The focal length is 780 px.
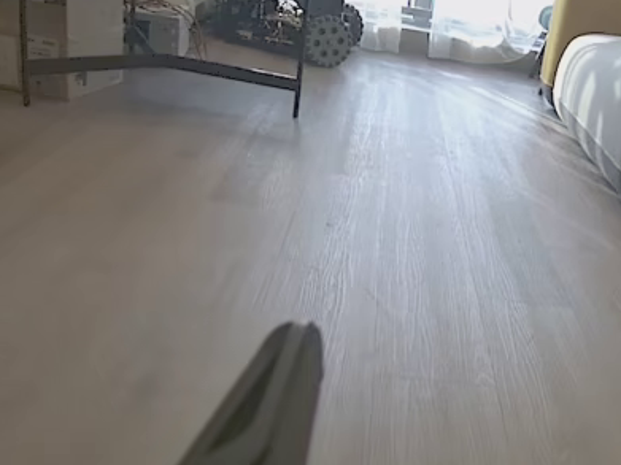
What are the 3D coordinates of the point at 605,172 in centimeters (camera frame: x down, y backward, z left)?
(-16.7, -201.5, -79.2)

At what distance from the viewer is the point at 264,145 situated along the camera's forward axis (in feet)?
6.864

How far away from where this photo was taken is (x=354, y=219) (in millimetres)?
1651

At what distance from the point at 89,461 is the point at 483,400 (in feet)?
1.618

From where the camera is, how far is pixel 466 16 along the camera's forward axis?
3810 millimetres

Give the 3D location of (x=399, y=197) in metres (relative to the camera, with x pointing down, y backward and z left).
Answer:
(-0.081, -1.815, -0.203)

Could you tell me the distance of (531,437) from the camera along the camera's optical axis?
0.986 m

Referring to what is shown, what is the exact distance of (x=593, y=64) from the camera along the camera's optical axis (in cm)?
237.8

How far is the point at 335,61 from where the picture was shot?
3279 mm

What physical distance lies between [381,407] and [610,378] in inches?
14.54

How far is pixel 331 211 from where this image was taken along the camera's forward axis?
169.3 cm

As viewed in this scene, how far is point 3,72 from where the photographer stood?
2212 millimetres

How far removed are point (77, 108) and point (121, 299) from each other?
107.5cm

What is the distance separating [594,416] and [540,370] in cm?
12.7

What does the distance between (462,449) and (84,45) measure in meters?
1.679

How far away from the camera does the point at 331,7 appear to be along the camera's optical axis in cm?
321.8

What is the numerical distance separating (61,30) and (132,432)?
1470mm

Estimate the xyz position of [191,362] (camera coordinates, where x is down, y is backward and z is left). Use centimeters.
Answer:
(17.7, -111.3, 15.6)
